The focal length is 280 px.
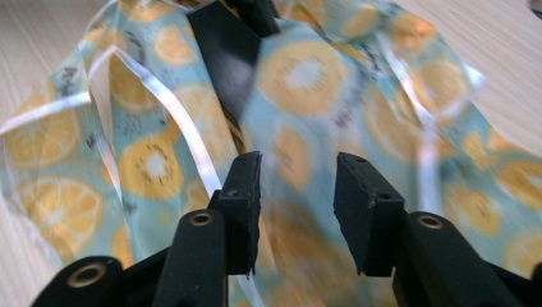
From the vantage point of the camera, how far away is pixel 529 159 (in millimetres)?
198

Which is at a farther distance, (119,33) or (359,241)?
(119,33)

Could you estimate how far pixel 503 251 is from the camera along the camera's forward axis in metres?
0.173

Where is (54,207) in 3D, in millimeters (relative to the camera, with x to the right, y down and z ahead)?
(-136, 34, 174)

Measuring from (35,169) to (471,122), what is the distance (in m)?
0.306

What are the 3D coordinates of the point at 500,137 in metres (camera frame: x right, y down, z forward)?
(0.178, -0.012, 0.214)

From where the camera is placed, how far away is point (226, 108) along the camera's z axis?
0.183 meters

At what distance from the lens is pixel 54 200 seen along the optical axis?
6.89 inches

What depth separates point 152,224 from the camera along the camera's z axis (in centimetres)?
16.0

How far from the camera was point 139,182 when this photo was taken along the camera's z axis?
16.7 centimetres

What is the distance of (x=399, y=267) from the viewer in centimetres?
7.0

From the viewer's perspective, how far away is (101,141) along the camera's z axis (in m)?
0.184

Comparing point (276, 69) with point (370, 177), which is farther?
point (276, 69)

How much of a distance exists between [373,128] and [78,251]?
0.206 meters

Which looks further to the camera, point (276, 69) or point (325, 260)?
point (276, 69)

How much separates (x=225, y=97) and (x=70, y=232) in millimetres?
127

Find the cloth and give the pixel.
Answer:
[307,76]

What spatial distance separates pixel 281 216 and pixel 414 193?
0.091 meters
